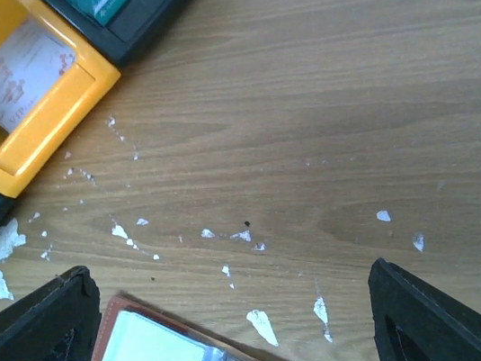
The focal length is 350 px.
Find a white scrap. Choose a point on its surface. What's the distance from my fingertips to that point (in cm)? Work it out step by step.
Where the fingertips would meet: at (234, 285), depth ~ 9.6 cm
White scrap: at (258, 318), depth ~ 20.0 cm
Ahead = object depth - fingertip depth = 20.0 - 9.6 = 10.4 cm
Right of the fingertips ~ 1.4 cm
Down from the fingertips ~ 5.5 cm
Distance = sqrt(ahead**2 + right**2 + down**2) = sqrt(10.4**2 + 1.4**2 + 5.5**2) = 11.8 cm
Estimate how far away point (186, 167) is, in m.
0.243
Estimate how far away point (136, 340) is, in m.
0.209
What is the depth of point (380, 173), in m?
0.201
